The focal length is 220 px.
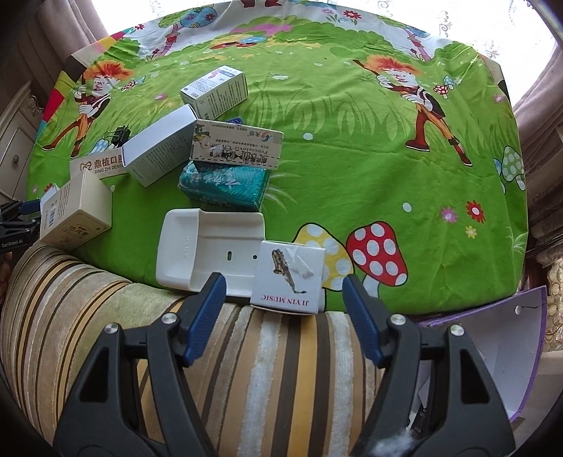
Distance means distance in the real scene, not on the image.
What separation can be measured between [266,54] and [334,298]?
37.2cm

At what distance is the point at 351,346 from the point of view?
0.110 m

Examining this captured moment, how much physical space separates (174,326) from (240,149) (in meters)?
0.135

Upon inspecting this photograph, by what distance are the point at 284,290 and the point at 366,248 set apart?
3.38 inches

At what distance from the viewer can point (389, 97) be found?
245 millimetres

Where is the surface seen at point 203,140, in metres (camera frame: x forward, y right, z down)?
(0.151, -0.063, -0.060)

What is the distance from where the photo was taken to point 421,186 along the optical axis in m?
0.191

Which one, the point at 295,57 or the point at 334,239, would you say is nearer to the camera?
the point at 334,239

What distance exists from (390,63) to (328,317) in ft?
1.406

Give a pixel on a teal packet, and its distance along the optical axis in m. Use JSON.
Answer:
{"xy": [223, 186], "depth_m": 0.161}

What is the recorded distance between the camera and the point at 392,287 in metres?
0.157

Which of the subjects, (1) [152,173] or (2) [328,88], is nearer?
(1) [152,173]

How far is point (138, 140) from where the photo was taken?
166 millimetres

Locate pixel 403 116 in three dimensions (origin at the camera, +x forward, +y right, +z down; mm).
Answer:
(231, 155, -135)

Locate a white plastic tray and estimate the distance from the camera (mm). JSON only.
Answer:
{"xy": [208, 248], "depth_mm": 168}

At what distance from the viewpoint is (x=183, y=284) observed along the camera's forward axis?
135mm

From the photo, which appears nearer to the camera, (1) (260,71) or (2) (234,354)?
(2) (234,354)

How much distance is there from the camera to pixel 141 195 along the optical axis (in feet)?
0.626

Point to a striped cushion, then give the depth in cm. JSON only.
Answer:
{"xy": [264, 369], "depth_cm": 9.1}

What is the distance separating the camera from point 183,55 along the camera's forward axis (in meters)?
0.315
